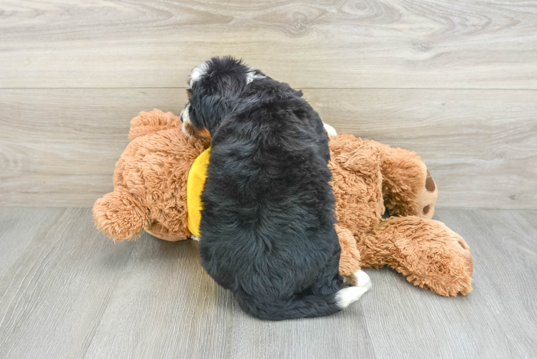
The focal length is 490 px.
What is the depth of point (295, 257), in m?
0.57
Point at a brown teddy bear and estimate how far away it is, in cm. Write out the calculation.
Position in the image: (353, 194)
Opposite edges: (115, 172), (466, 244)
Apparent size = √((466 − 115)² + (244 − 172)²) = 358 px
Actual size ≈ 50.0 cm
Depth = focal length × actual size / apparent size = 490 × 50.0 / 358 = 68.4 cm
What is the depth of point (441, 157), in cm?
81.8
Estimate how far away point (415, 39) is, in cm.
73.5
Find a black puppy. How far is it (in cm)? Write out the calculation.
Position in the image: (266, 195)
Opposite edges: (227, 57), (301, 315)
Apparent size = √((301 − 227)² + (315 − 57)²) = 268 px
Actual size ≈ 31.6 cm
Depth = focal length × actual size / apparent size = 490 × 31.6 / 268 = 57.8 cm
